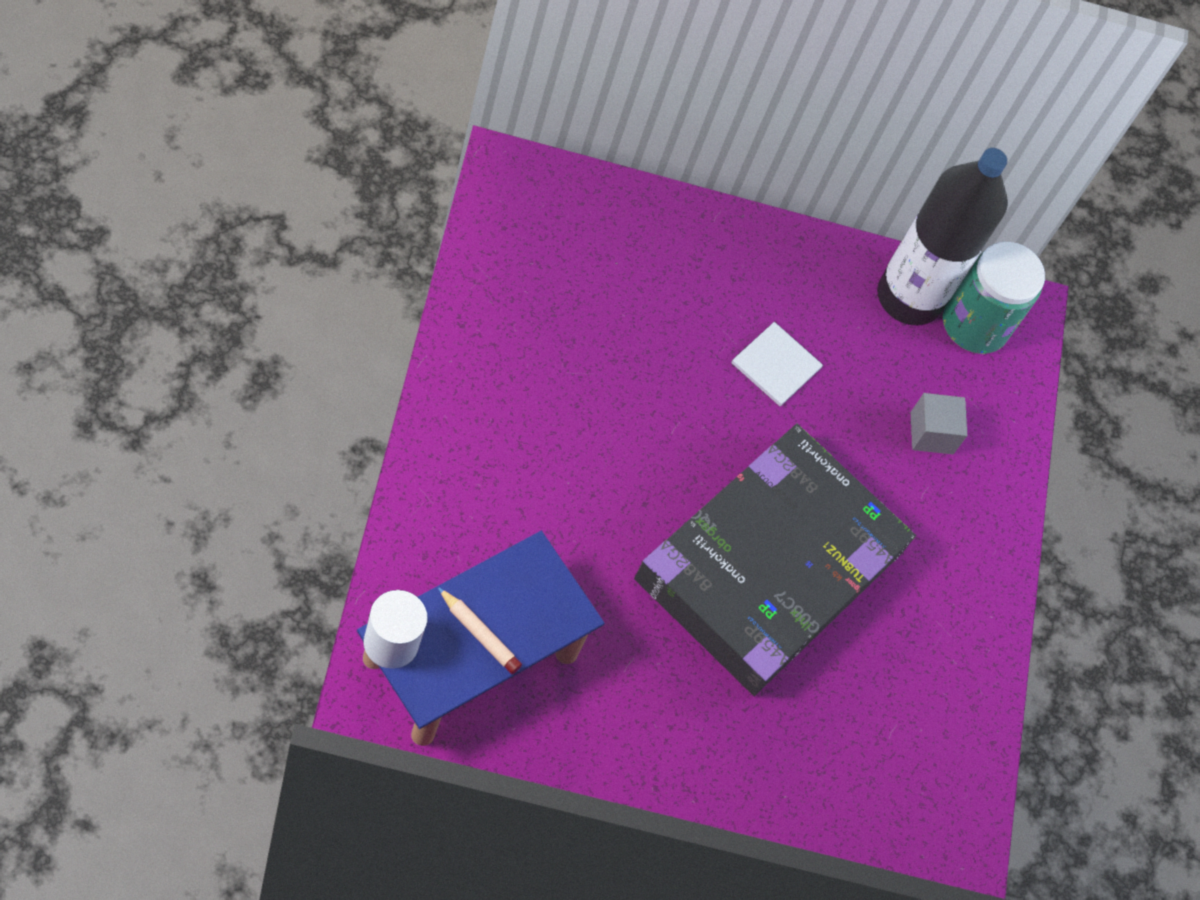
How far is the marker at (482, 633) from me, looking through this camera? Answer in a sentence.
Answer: In camera coordinates, the marker at (482, 633) has a depth of 7.8 feet.
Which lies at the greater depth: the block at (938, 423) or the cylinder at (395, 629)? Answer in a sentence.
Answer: Of the block at (938, 423) and the cylinder at (395, 629), the more distant from the viewpoint is the block.
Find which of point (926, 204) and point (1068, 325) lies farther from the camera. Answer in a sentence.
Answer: Of point (926, 204) and point (1068, 325), the camera is farther from point (1068, 325).
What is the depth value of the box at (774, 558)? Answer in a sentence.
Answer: The camera is separated from the box at (774, 558) by 8.3 feet.
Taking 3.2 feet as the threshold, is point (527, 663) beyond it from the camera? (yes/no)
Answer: Yes
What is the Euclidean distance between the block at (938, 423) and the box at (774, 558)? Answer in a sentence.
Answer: Between the block at (938, 423) and the box at (774, 558), the distance is 0.9 feet.
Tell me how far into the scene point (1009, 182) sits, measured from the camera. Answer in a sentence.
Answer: Looking through the camera, point (1009, 182) is about 9.7 feet away.
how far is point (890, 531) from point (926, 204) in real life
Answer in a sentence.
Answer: The Euclidean distance from point (926, 204) to point (890, 531) measures 1.3 feet.
